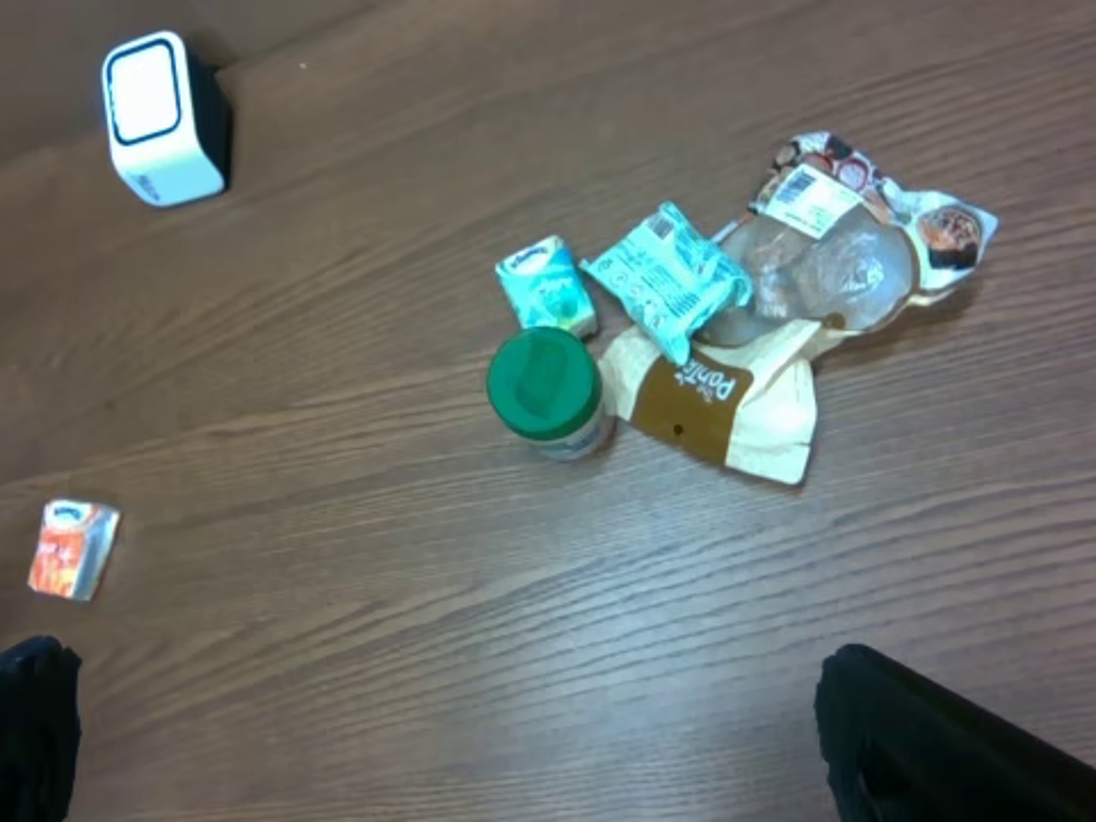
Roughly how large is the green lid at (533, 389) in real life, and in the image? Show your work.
True span ≈ 6.2 cm
Opposite edges: (496, 411), (589, 358)
Apparent span = √((589 − 496)² + (411 − 358)²) = 107 px
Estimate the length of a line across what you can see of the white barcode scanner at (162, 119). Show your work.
True span ≈ 10.8 cm
Opposite edges: (107, 133), (227, 103)
Apparent span = √((227 − 107)² + (133 − 103)²) = 124 px
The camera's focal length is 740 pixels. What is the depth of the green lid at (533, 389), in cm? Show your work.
Distance from the camera = focal length × true span / apparent span = 740 × 6.2 / 107 = 42.9 cm
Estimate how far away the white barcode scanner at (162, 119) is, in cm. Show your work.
Distance from the camera = focal length × true span / apparent span = 740 × 10.8 / 124 = 64.5 cm
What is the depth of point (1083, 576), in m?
0.389
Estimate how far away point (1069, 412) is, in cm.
41.2
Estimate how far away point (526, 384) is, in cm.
43.7
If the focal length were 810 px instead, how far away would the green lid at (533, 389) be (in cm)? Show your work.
Distance from the camera = focal length × true span / apparent span = 810 × 6.2 / 107 = 46.9 cm
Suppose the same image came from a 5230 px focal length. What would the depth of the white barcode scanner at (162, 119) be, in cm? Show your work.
Distance from the camera = focal length × true span / apparent span = 5230 × 10.8 / 124 = 455.5 cm
